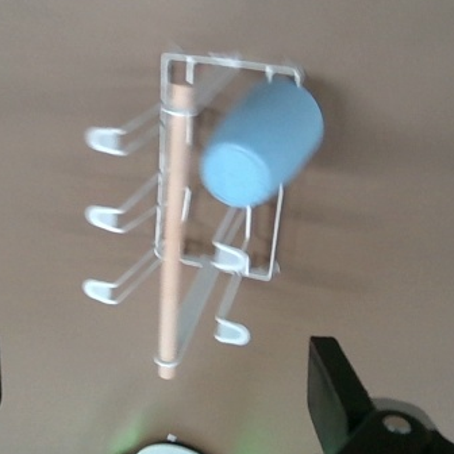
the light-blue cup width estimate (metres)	0.071
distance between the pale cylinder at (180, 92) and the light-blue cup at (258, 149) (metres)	0.068
